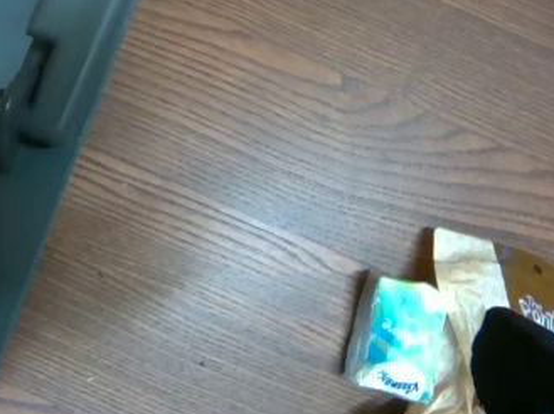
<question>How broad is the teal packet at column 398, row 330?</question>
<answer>5.8 cm</answer>
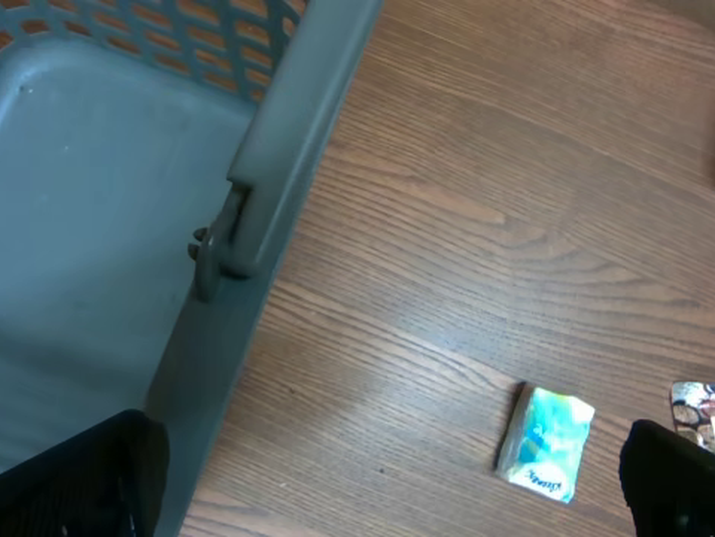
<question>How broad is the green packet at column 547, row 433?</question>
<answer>5.5 cm</answer>
